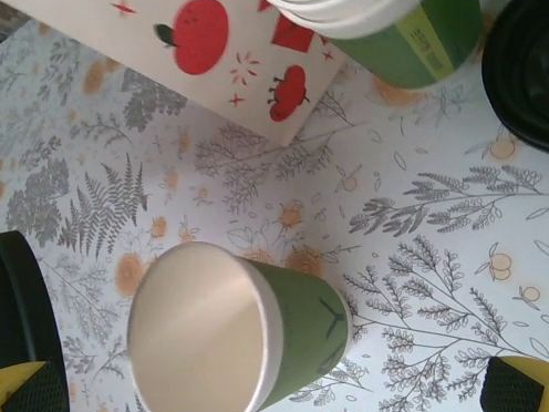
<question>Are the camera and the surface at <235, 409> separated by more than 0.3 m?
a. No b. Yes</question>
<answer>a.</answer>
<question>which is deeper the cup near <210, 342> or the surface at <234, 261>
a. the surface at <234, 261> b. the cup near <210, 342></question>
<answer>b.</answer>
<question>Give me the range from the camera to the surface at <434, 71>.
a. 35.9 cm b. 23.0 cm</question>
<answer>b.</answer>
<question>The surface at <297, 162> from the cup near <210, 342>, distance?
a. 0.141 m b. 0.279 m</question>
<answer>a.</answer>
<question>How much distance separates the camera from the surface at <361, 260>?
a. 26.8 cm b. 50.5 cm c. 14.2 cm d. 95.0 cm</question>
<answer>a.</answer>
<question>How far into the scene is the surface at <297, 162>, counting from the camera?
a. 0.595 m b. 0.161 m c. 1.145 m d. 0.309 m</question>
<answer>d.</answer>
